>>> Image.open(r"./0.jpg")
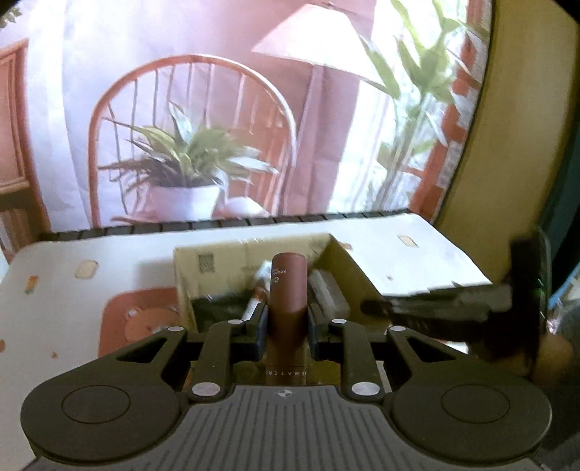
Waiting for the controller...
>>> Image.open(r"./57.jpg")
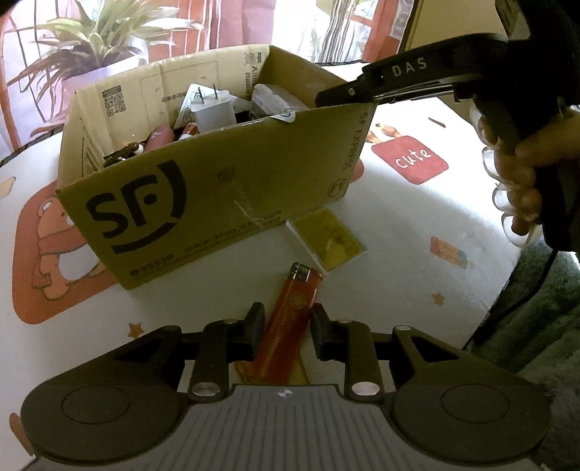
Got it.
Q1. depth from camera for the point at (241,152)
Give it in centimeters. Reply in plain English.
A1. That's 13.8 cm.

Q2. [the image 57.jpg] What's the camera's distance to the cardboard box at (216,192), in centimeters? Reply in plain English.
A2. Its depth is about 15.1 cm.

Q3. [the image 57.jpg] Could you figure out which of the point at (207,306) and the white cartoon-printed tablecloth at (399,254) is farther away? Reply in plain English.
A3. The farther one is the white cartoon-printed tablecloth at (399,254).

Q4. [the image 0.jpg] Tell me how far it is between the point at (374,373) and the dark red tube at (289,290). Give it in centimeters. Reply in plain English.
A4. That's roughly 8.7 cm.

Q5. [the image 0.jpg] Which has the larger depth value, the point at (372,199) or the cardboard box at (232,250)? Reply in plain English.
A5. The point at (372,199), it's more distant.

